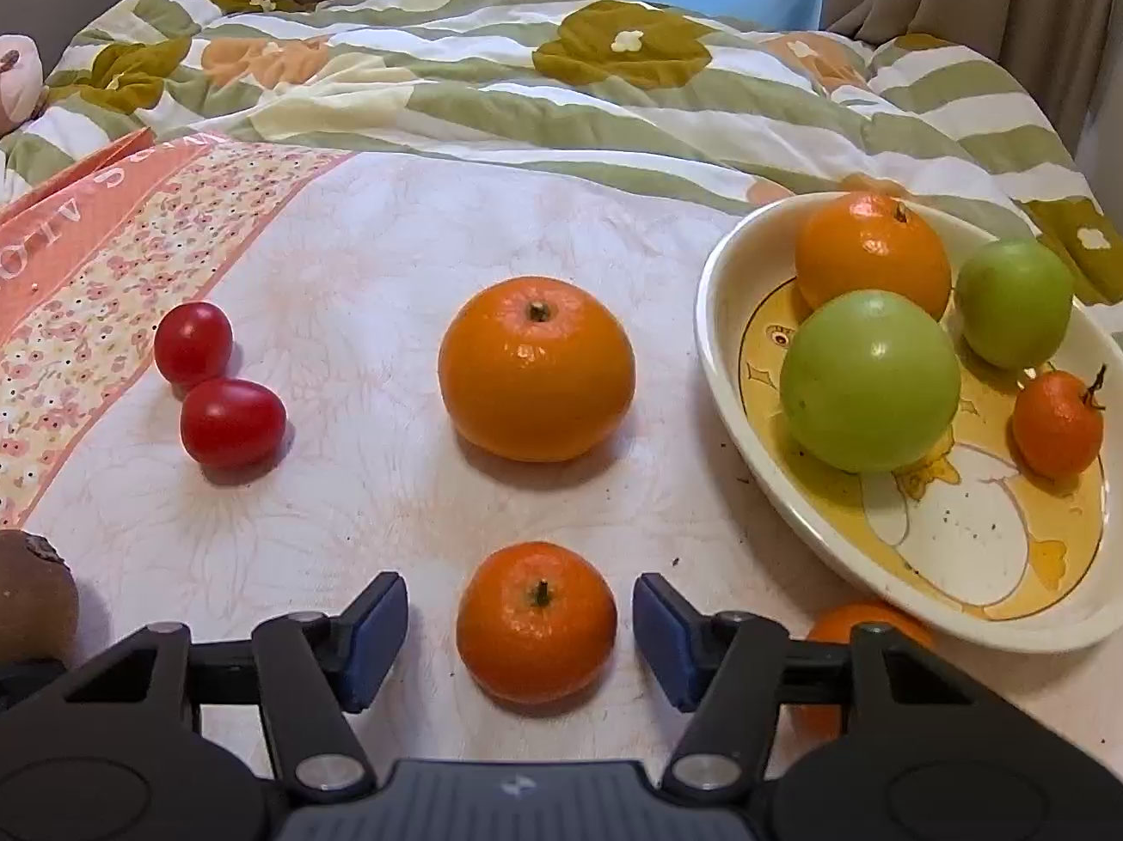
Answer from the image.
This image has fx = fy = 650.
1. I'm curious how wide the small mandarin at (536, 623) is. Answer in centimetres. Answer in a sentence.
The small mandarin at (536, 623) is roughly 3.7 cm across.
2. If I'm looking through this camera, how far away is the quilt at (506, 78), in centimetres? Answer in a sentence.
The distance from the camera to the quilt at (506, 78) is 76.5 cm.
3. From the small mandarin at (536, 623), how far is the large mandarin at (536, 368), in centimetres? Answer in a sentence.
The direct distance between the small mandarin at (536, 623) and the large mandarin at (536, 368) works out to 6.8 cm.
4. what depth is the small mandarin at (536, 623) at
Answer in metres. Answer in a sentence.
Looking through the camera, the small mandarin at (536, 623) is about 0.137 m away.
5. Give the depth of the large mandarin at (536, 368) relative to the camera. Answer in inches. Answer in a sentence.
In camera coordinates, the large mandarin at (536, 368) has a depth of 6.7 in.
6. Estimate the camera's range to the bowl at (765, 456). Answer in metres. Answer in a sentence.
The estimated depth of the bowl at (765, 456) from the camera is 0.154 m.
